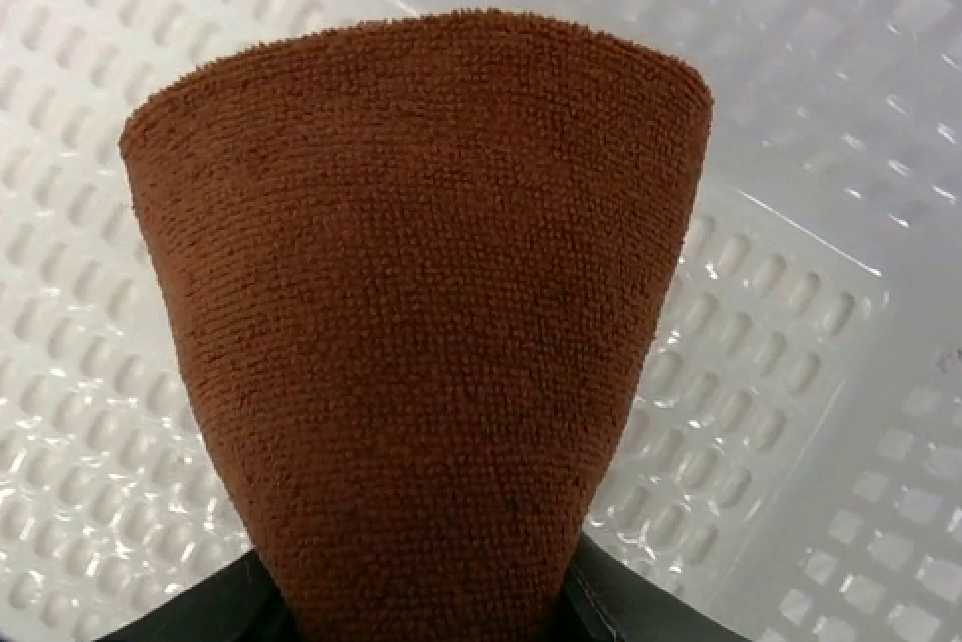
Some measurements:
Vertical direction in the photo, the basket at column 834, row 476 to the rust-brown towel at column 412, row 224: up.
the rust-brown towel at column 412, row 224 is the destination; in depth from the camera, the basket at column 834, row 476 goes closer
The sideways direction that takes the gripper away from the basket at column 834, row 476 is left.
If the robot picked up the basket at column 834, row 476, it would carry it to the rust-brown towel at column 412, row 224 by moving it to the left in the frame.
